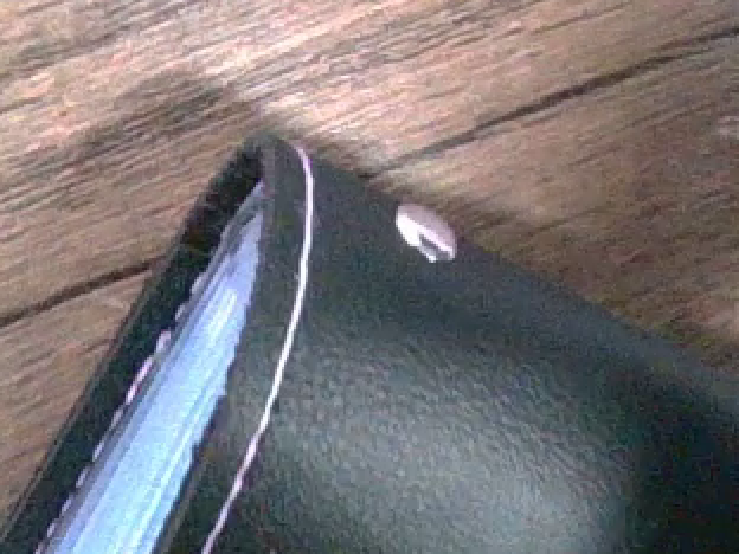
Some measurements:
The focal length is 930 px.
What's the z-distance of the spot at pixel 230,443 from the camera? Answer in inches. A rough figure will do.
Maybe 3 inches.
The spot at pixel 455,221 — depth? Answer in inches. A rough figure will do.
I'd say 4 inches.
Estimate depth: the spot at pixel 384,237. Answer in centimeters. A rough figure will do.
Roughly 8 centimeters.
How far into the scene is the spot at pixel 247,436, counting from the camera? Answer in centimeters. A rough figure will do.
It's about 7 centimeters away.
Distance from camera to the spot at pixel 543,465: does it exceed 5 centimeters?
yes
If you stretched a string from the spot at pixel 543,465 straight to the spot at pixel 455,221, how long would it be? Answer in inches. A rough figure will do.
Roughly 1 inch.
